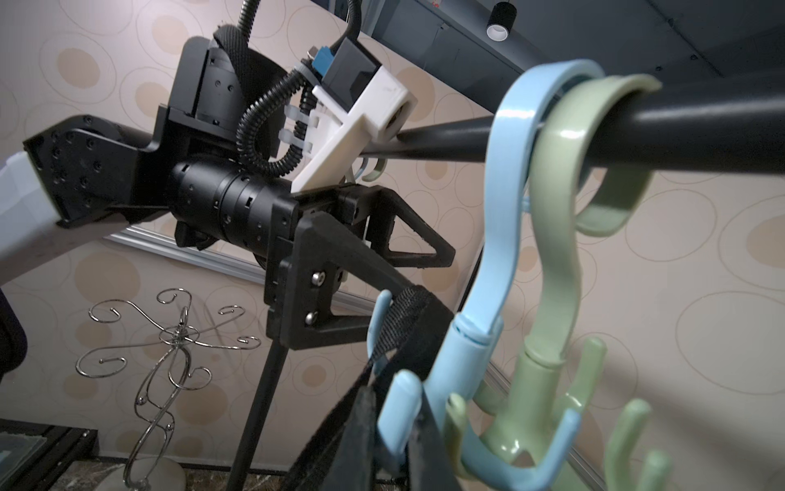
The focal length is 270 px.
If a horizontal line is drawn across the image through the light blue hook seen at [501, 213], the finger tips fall below it.
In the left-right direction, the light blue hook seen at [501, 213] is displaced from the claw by 3 cm right.
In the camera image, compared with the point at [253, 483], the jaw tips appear higher.
